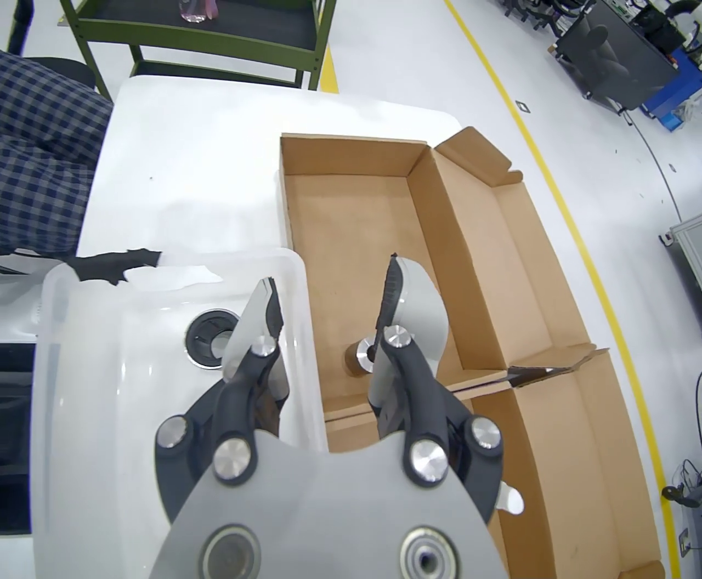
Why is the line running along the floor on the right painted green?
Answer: It's yellow, not green.
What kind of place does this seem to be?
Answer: It looks like a lab or workshop with a glossy pale floor.
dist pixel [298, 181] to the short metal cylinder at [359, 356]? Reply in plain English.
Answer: 25.5 cm or so.
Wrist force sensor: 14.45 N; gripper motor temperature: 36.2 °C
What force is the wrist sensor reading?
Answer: 14.45 N
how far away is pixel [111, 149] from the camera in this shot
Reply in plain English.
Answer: It's about 32.4 cm away.
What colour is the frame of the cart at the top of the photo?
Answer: The cart's frame is olive green.
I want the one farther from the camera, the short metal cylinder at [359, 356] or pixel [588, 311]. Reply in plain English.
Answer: I'd go with pixel [588, 311].
